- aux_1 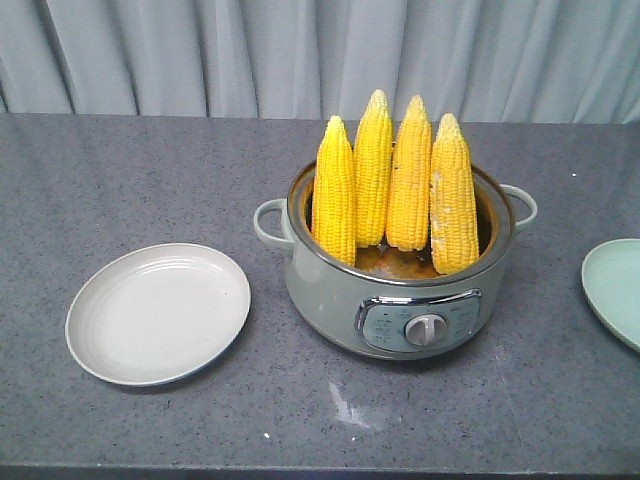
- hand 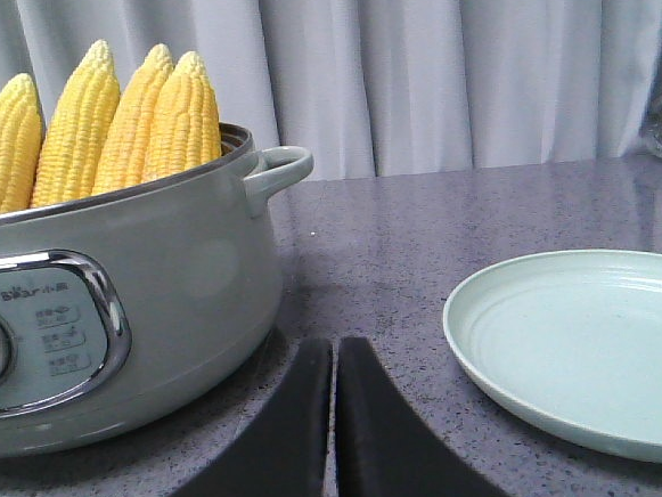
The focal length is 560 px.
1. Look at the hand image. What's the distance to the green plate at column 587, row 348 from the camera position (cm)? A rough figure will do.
Approx. 33 cm.
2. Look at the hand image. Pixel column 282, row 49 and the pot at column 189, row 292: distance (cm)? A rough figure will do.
Approx. 51 cm.
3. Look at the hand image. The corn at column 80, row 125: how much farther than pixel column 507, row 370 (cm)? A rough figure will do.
Approx. 8 cm.
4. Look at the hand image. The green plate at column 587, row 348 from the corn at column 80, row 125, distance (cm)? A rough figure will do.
Approx. 36 cm.
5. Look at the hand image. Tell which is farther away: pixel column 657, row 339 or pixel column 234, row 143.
Pixel column 234, row 143.
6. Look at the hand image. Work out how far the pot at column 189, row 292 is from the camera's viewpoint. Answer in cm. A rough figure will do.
Approx. 28 cm.
